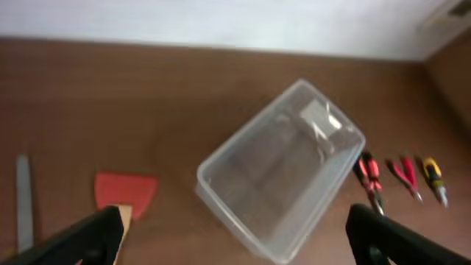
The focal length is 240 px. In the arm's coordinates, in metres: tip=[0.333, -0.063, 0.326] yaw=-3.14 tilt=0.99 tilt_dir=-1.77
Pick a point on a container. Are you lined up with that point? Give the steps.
Container: pixel (272, 175)
Going straight down, the gripper lands at: (173, 252)
Gap right in the picture ≈ 0.180 m
Gap up in the picture ≈ 0.147 m
Picture right, in the arm's axes = (cos(yaw), sin(yaw)) = (cos(-3.14), sin(-3.14)) = (-1.000, -0.002)
Picture up, in the arm's axes = (-sin(yaw), cos(yaw)) = (0.002, -1.000)
Move = gap right * picture right + gap up * picture up = 0.180 * (-1.000, -0.002) + 0.147 * (0.002, -1.000) = (-0.180, -0.147) m
Goal = tip + move = (0.333, -0.063) + (-0.180, -0.147) = (0.153, -0.210) m
Length of the move = sqrt((-0.180)^2 + (-0.147)^2) = 0.232 m
Lined up (within 0.02 m)? 0.232 >= 0.02, so no
